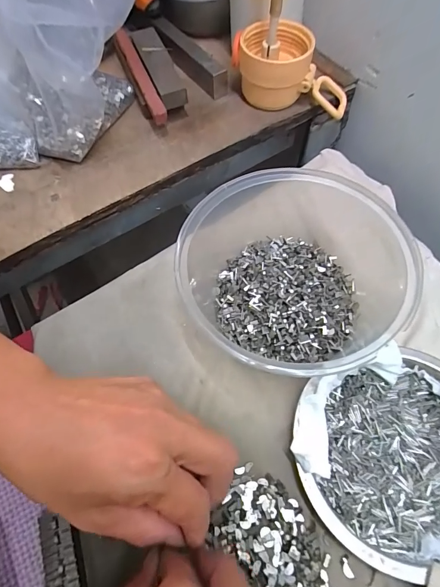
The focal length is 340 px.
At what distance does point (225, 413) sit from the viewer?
0.754ft

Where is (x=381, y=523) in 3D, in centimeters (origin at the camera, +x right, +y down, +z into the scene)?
(9.2, 13.0, 19.5)

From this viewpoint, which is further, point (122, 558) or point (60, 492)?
point (122, 558)

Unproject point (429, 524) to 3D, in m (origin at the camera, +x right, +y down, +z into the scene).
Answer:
(0.118, 0.130, 0.194)

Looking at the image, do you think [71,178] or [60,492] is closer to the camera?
[60,492]

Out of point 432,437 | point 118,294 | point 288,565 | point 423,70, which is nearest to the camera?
point 288,565

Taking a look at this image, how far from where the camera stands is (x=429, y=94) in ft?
1.125

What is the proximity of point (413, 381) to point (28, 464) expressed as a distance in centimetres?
22.8

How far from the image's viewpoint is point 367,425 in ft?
0.722

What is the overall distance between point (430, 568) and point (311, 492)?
63 mm

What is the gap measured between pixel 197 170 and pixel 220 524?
27.1cm

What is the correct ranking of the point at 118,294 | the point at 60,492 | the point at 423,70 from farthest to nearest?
the point at 423,70 → the point at 118,294 → the point at 60,492

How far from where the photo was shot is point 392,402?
224mm

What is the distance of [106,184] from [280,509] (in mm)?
275

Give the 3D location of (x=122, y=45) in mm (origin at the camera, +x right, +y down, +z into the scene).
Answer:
(-97, -246, 342)

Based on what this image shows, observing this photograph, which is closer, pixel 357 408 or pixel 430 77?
pixel 357 408

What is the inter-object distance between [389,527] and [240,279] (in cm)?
17.7

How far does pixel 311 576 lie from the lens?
0.612 feet

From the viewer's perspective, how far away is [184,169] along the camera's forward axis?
0.992ft

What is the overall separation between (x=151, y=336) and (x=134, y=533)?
12.4cm

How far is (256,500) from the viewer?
0.678 feet

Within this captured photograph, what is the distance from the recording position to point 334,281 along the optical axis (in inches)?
9.95

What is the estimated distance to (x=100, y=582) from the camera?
0.190 metres
